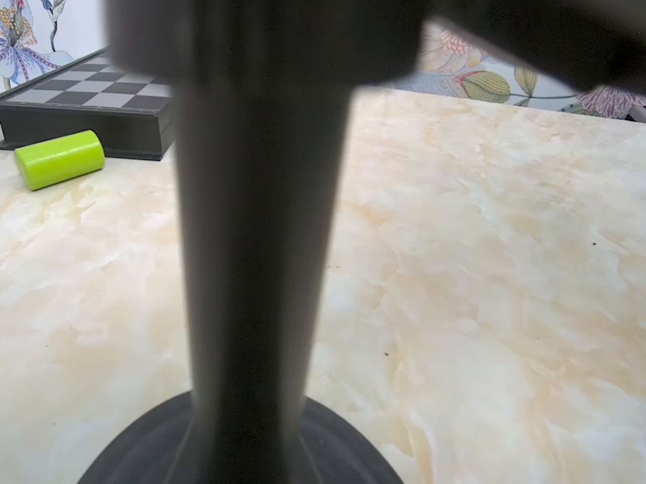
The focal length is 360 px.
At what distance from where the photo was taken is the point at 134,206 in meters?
0.239

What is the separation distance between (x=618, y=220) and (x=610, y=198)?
0.118ft

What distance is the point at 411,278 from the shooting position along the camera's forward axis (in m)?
0.224

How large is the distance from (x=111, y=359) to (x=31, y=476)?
0.048 metres

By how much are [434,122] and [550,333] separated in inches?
11.35

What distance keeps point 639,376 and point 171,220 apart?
0.251 metres

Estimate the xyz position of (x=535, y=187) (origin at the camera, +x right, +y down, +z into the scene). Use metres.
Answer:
(0.165, -0.042, 0.337)

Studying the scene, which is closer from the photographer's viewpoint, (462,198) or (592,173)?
(462,198)

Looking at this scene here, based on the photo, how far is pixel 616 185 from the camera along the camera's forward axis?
0.355 m

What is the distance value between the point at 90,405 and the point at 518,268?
239 millimetres

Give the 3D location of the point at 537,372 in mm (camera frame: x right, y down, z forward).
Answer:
(91, 53, 186)

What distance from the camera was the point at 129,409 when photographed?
133mm

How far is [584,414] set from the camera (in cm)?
17.4

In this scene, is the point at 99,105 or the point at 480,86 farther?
the point at 480,86

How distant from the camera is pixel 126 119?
0.902 ft

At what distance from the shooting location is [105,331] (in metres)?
0.158

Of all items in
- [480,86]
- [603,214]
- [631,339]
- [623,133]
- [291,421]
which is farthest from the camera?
[480,86]

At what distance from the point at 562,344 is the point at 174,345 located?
0.602 feet

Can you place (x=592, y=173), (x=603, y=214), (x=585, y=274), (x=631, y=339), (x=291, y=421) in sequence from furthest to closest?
1. (x=592, y=173)
2. (x=603, y=214)
3. (x=585, y=274)
4. (x=631, y=339)
5. (x=291, y=421)

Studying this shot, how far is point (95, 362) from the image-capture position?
14.5cm

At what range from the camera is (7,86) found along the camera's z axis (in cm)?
40.9

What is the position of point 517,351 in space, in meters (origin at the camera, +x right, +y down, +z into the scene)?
(0.087, 0.047, 0.194)

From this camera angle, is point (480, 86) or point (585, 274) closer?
point (585, 274)
